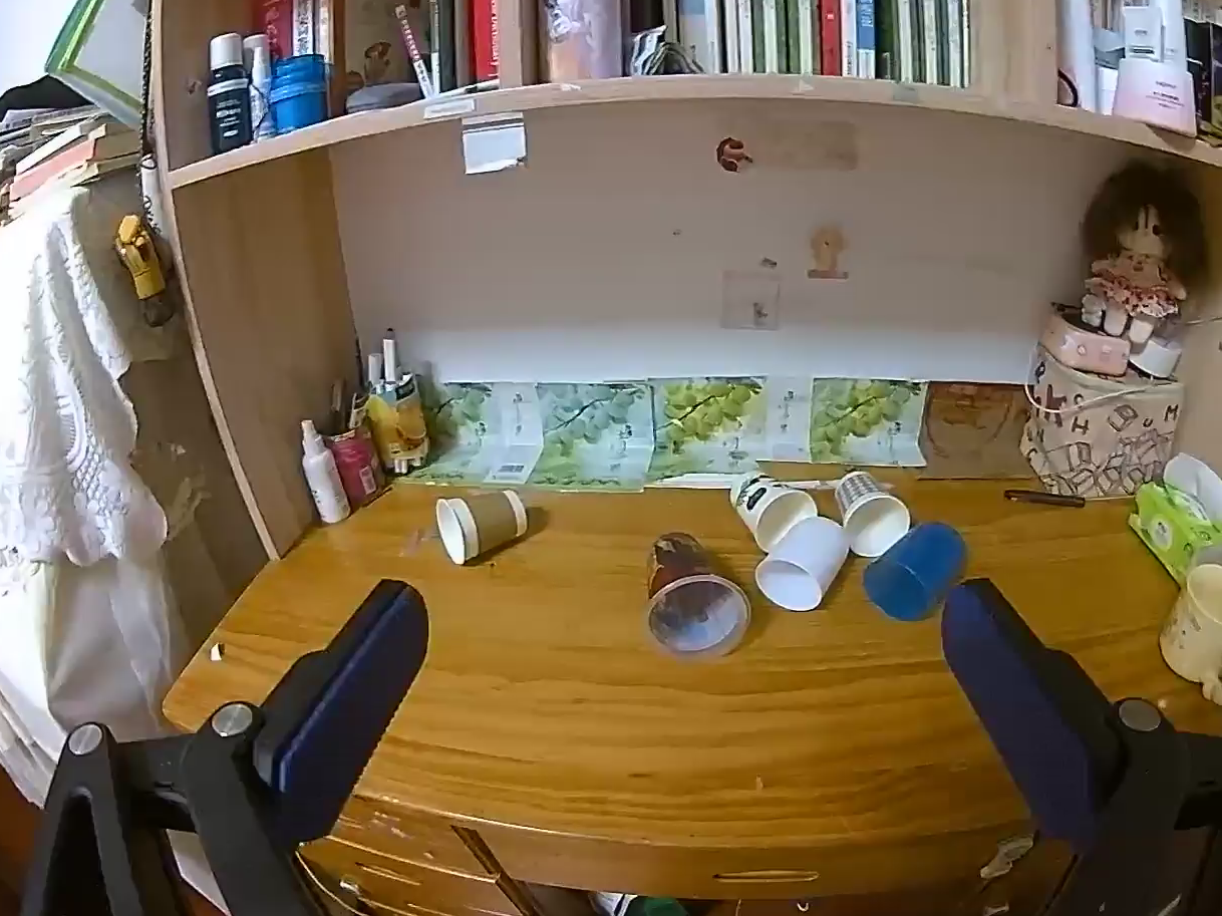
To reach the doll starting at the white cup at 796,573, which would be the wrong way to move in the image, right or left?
left
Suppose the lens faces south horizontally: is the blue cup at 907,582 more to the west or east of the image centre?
west
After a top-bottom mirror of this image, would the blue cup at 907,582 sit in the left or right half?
right
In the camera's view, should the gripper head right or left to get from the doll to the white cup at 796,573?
left
